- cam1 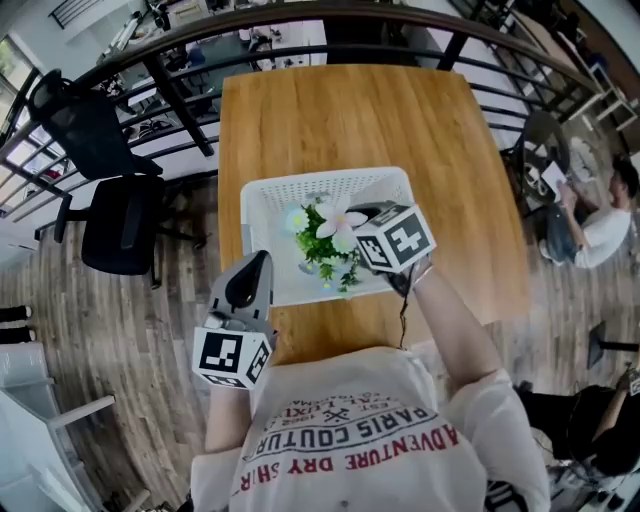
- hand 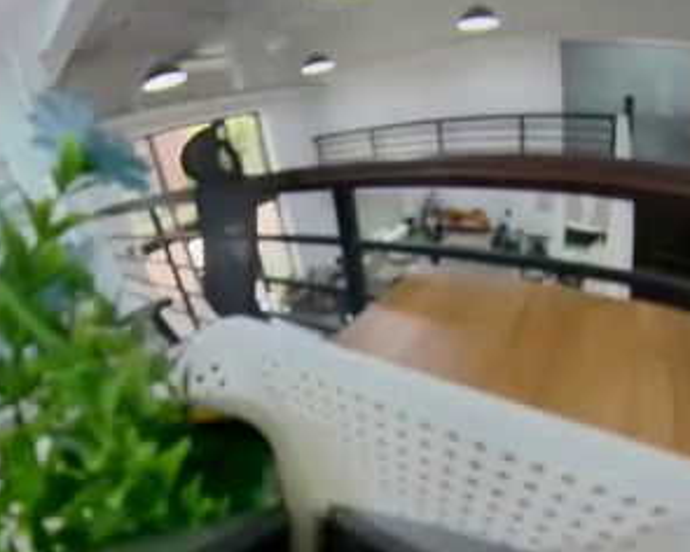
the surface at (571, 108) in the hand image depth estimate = 5041 mm
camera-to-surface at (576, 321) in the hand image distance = 538 mm
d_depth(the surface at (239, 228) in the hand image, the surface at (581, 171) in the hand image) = 323 mm
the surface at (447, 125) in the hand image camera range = 6276 mm
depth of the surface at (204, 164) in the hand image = 1021 mm
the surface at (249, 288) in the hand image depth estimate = 1005 mm
